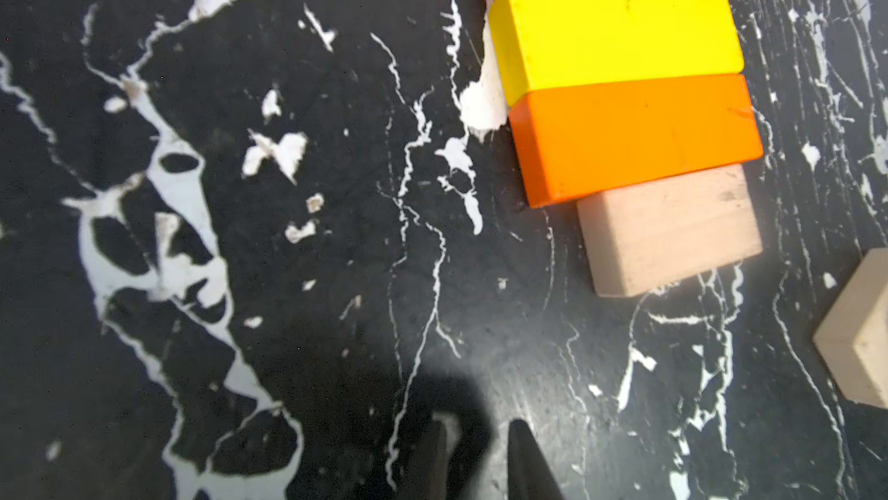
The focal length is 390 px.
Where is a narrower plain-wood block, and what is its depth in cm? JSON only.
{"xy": [667, 232], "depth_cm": 11.4}
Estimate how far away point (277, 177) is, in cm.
9.4
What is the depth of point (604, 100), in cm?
11.0
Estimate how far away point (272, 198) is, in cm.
9.3
